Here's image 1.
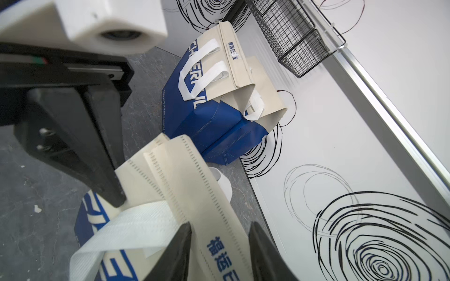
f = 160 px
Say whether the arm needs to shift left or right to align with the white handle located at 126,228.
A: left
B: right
A
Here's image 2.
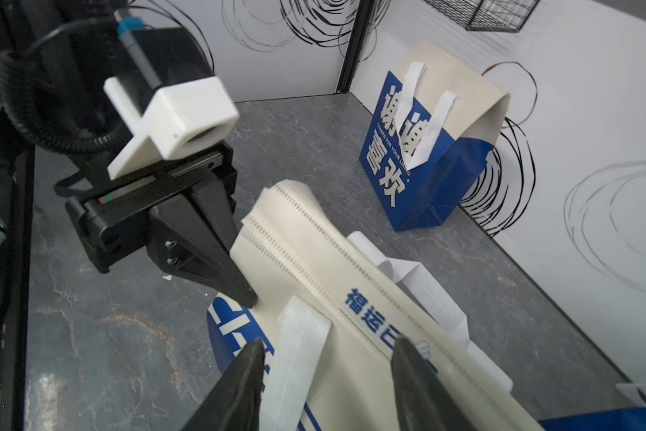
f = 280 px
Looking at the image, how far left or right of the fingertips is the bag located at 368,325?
Right: 1.9 cm
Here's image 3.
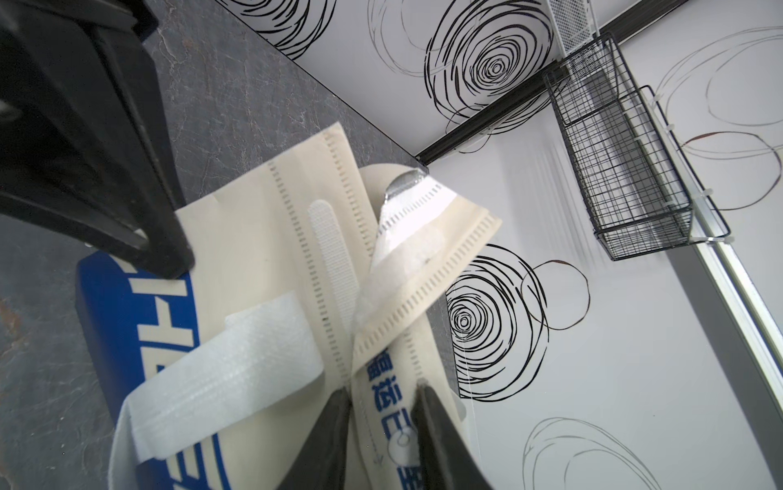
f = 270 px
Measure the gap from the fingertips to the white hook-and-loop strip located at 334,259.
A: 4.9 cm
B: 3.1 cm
A
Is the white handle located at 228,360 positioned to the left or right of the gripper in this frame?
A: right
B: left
B
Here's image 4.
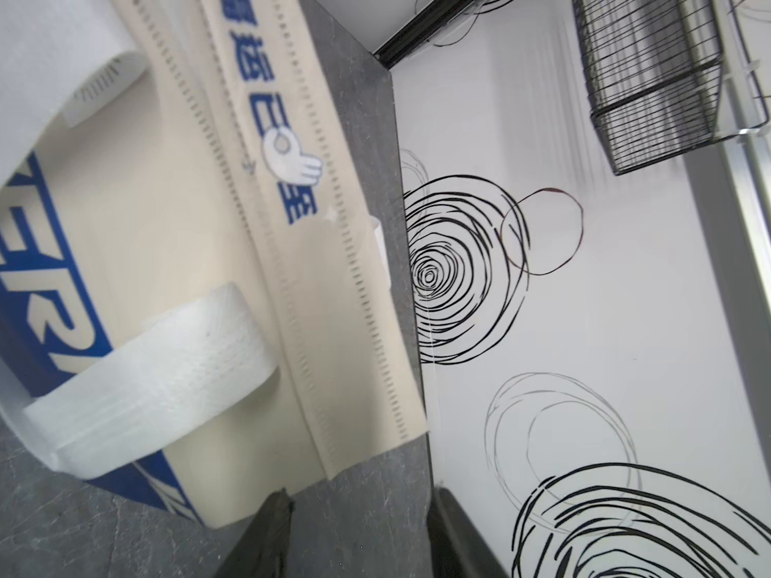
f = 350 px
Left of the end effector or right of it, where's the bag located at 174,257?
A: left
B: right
A
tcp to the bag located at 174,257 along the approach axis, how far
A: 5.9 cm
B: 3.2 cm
B
